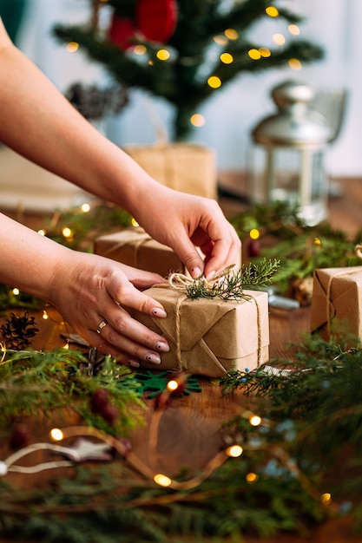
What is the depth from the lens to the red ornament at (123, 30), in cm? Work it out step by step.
Edge pixels: (127, 18), (119, 47)
Actual size across the view: about 8.8 cm
Size in the image = sqrt((127 - 119)^2 + (47 - 18)^2) = 30 px
Focal length: about 710 px
Depth = focal length * actual size / size in the image = 710 * 8.8 / 30 = 208.3 cm
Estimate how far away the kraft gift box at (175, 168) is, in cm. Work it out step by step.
Edge pixels: (124, 150), (216, 171)
Actual size across the view: about 24.2 cm
Size in the image = sqrt((216 - 124)^2 + (171 - 150)^2) = 94 px
Depth = focal length * actual size / size in the image = 710 * 24.2 / 94 = 182.8 cm
